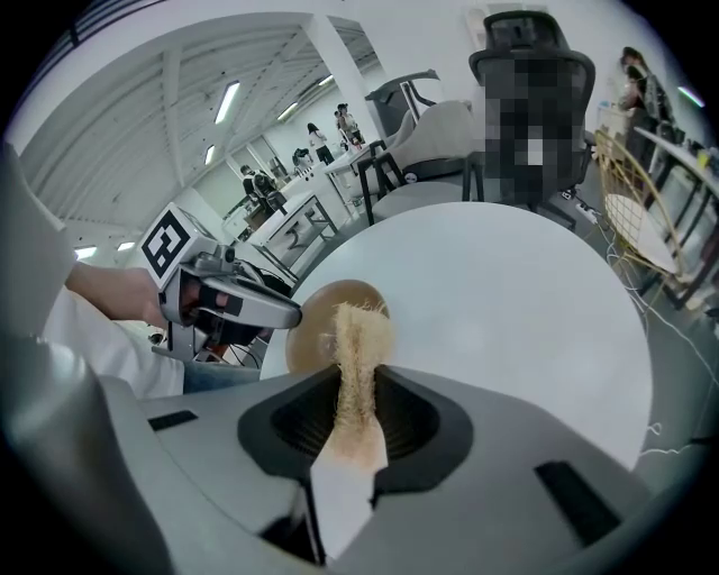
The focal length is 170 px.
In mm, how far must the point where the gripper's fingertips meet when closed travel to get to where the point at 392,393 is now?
35

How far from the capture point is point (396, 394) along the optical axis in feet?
0.267

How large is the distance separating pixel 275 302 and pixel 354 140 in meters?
2.330

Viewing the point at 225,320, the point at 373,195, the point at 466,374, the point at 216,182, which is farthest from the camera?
the point at 216,182

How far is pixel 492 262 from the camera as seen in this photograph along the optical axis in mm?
178

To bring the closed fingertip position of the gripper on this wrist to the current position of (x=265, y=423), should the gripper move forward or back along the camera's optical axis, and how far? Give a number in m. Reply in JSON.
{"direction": "back", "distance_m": 0.059}

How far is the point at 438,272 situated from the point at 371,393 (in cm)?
16.8

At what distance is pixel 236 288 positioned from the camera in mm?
148

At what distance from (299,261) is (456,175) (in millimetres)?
1872

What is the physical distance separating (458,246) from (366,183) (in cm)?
92.0

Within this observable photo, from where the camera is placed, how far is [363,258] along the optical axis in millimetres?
286

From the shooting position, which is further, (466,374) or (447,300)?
(447,300)

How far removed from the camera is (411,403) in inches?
2.72

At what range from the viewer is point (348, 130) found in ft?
5.508

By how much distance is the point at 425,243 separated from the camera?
244mm

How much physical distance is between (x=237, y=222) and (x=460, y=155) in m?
5.583

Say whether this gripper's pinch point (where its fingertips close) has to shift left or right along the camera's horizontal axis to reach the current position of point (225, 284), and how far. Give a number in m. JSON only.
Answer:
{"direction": "left", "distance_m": 0.125}

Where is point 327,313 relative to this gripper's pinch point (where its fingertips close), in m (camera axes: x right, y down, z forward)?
(-0.028, -0.021, 0.065)

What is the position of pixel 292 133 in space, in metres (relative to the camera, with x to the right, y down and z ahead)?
(-1.992, -4.363, 3.782)

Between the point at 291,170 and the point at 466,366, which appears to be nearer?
the point at 466,366

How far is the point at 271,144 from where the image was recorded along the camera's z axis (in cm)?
395.8

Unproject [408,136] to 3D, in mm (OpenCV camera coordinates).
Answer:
(259, -801, 740)

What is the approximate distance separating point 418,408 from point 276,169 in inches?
248.82

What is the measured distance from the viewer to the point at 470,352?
142 mm

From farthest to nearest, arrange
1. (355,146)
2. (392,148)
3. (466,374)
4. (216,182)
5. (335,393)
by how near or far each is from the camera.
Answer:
(216,182) → (355,146) → (392,148) → (466,374) → (335,393)

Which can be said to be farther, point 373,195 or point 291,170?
point 291,170

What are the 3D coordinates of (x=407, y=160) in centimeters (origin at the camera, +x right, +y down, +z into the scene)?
(25.0, -66.4, 78.4)
